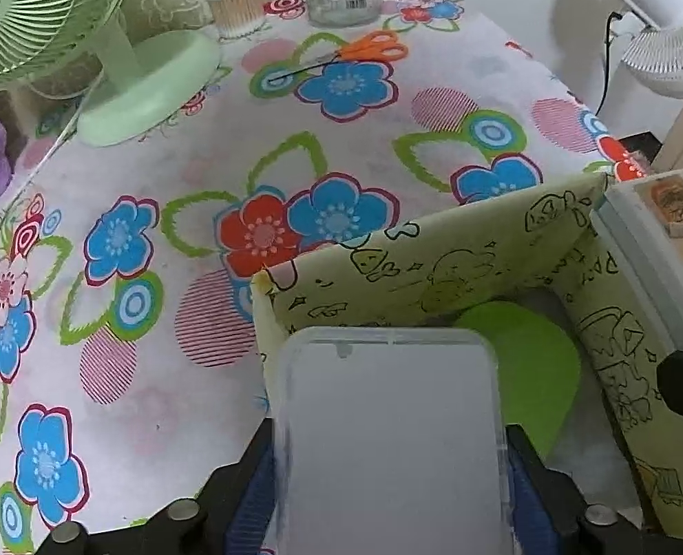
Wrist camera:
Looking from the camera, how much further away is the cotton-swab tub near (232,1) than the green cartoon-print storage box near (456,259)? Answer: That's about 8.2 inches.
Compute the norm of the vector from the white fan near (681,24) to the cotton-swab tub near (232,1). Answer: Roughly 23.9 inches.
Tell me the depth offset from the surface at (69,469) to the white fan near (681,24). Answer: The gap is 6.3 inches.
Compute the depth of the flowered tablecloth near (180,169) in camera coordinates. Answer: It's roughly 12.7 inches from the lens.
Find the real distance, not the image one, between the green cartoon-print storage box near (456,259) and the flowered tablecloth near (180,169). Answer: Looks like 10.0 inches.
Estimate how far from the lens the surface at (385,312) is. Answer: It's about 7.1 inches away.
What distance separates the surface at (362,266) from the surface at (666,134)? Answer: Roughly 56.1 inches in a straight line.
